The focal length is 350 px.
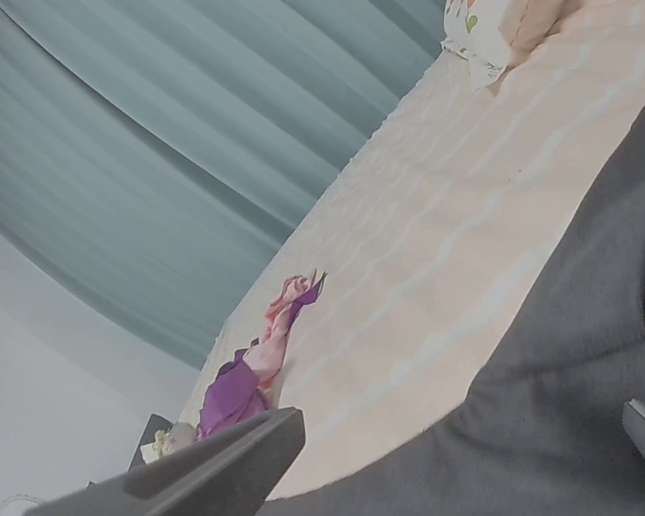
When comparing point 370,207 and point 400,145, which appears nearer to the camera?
point 370,207

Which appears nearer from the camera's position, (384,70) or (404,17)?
(404,17)

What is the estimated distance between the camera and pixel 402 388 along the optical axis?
0.678 feet

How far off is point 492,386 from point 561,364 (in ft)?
0.10

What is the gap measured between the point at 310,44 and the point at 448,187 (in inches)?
48.22

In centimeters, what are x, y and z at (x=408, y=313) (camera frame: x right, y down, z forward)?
(5.9, 4.0, 24.8)

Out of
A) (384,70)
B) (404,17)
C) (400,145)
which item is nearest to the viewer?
(400,145)

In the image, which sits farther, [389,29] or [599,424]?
[389,29]

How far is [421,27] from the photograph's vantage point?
1.13 m

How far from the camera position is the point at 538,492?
3.49 inches

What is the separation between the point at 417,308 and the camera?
0.24m

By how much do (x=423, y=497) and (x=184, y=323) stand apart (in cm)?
247.9

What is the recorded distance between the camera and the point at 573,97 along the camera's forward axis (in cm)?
18.8

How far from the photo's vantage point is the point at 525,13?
0.28 meters

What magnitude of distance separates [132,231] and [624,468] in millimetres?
2260

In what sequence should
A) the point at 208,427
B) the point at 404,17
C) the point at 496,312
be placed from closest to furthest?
the point at 496,312 < the point at 208,427 < the point at 404,17

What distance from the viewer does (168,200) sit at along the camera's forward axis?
181.9 centimetres

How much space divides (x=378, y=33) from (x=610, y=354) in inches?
54.76

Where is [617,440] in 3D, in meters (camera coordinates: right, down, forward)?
(0.080, 0.057, 0.073)

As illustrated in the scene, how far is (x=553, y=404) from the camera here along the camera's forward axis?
0.10 metres

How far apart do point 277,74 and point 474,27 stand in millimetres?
1152

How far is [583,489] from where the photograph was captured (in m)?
0.07

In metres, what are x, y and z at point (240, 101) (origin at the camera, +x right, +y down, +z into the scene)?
(-0.369, -0.635, 1.462)
